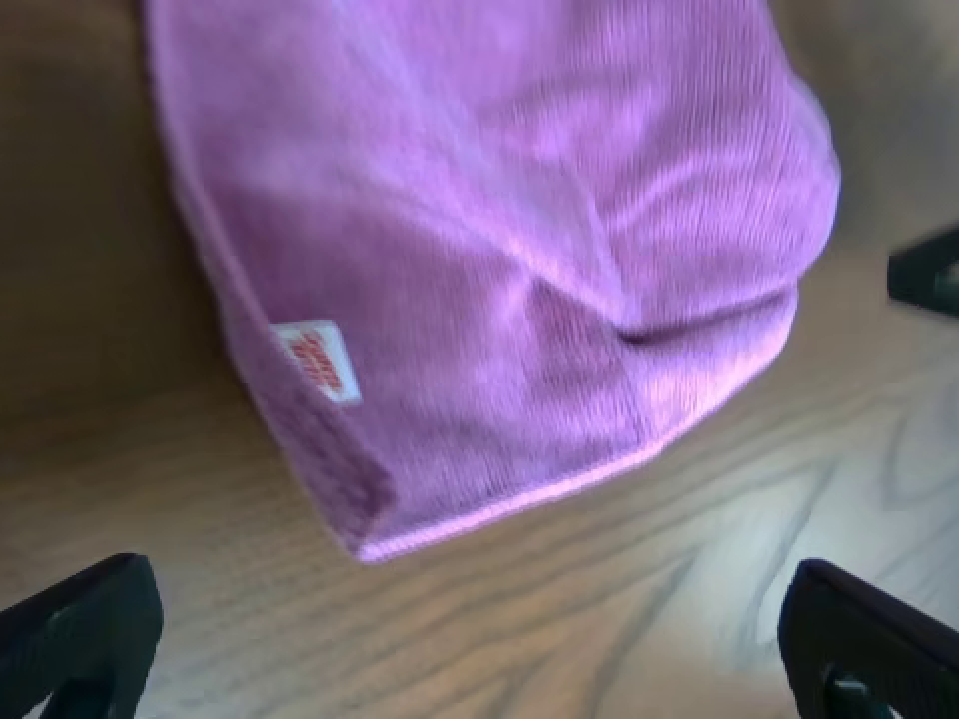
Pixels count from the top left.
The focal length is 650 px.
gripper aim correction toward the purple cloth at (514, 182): 2 centimetres to the right and 3 centimetres up
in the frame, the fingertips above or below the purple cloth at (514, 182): below
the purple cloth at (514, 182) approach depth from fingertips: 13 centimetres
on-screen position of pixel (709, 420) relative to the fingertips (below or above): above
